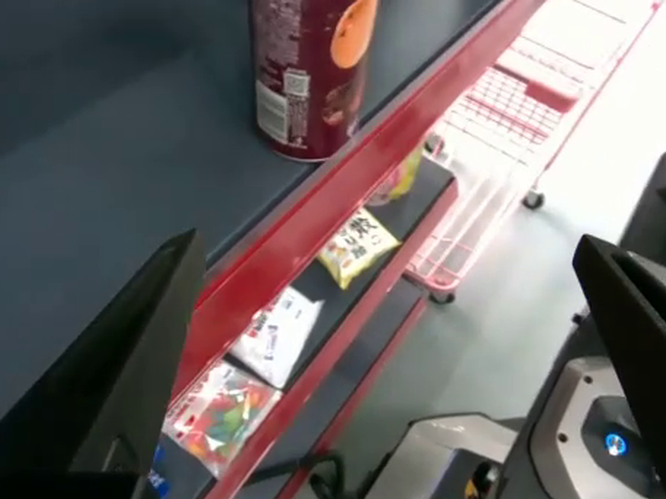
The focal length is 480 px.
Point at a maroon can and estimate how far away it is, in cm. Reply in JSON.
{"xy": [314, 34], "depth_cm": 24.0}
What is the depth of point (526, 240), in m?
1.527
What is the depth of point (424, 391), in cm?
126.3
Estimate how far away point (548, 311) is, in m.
1.430
